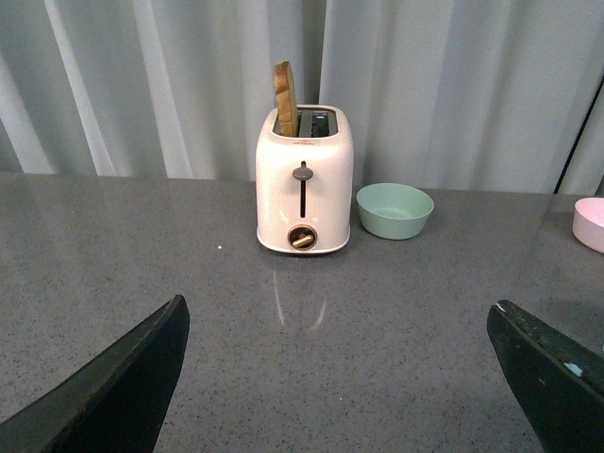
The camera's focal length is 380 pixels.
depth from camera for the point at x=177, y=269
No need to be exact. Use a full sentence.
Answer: From where the picture was taken, the point at x=177, y=269 is about 513 mm away.
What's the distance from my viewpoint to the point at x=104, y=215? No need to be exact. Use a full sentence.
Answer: The point at x=104, y=215 sits 641 mm from the camera.
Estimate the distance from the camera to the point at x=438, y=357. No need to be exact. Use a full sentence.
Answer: The point at x=438, y=357 sits 389 mm from the camera.
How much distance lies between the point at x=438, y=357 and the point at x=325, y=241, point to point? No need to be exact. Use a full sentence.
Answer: A string stretched from the point at x=438, y=357 to the point at x=325, y=241 would measure 200 mm.
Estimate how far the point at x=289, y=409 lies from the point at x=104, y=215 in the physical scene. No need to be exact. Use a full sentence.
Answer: The distance separating the point at x=104, y=215 and the point at x=289, y=409 is roughly 484 mm.
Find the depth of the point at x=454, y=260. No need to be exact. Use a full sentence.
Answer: The distance between the lens and the point at x=454, y=260 is 538 mm.
